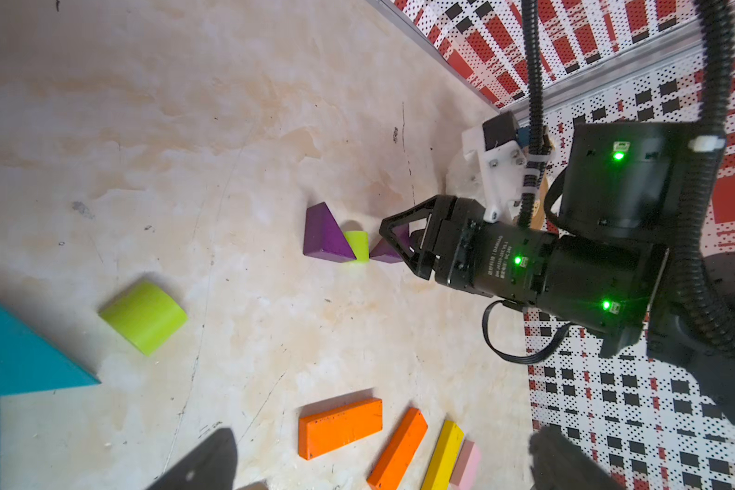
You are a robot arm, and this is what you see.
camera-nearest of the teal triangle near (21, 365) and the orange bar near (333, 428): The teal triangle.
the orange bar near (333, 428) width: 3.3 cm.
